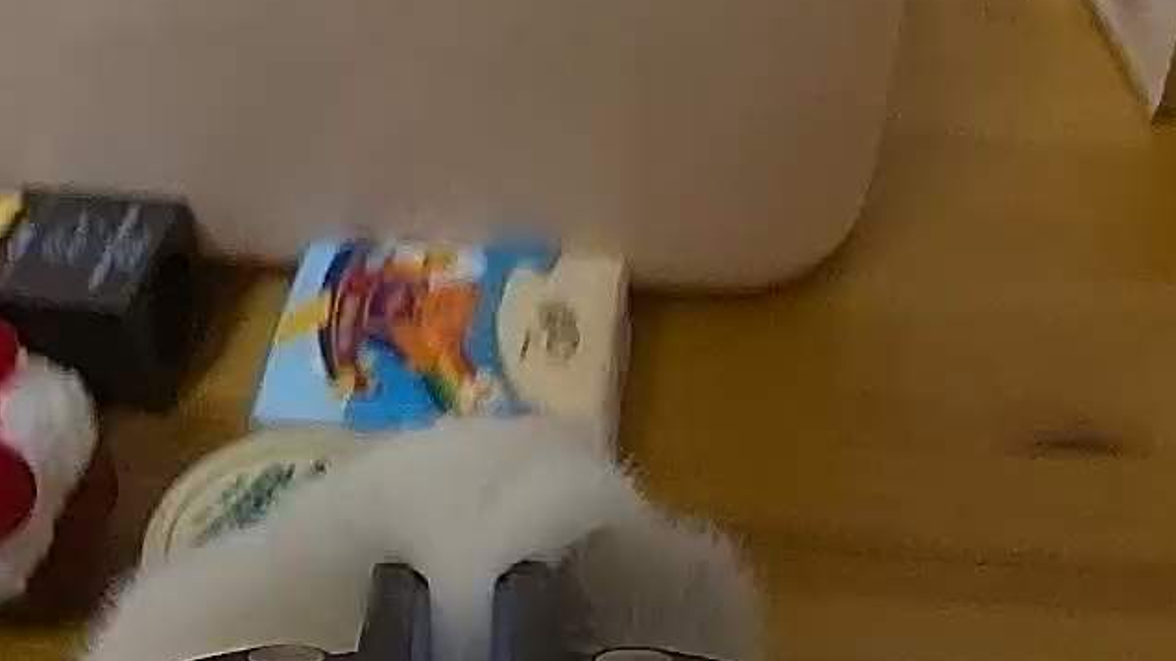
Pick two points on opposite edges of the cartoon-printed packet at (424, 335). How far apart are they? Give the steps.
Real size ≈ 6.7 cm
Endpoints: (272, 335), (628, 335)
Size in pixels = 628 - 272 = 356 px
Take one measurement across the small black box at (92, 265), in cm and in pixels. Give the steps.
Real size ≈ 5.3 cm
Endpoints: (5, 198), (200, 348)
Size in pixels = sqrt((200 - 5)^2 + (348 - 198)^2) = 246 px
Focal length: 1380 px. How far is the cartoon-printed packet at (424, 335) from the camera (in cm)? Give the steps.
Distance = focal length * real size / size in pixels = 1380 * 6.7 / 356 = 26.0 cm
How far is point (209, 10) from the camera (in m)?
0.239
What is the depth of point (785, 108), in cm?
24.0
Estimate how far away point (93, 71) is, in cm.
25.6
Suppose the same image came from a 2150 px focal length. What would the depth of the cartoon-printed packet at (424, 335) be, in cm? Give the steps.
Distance = focal length * real size / size in pixels = 2150 * 6.7 / 356 = 40.5 cm
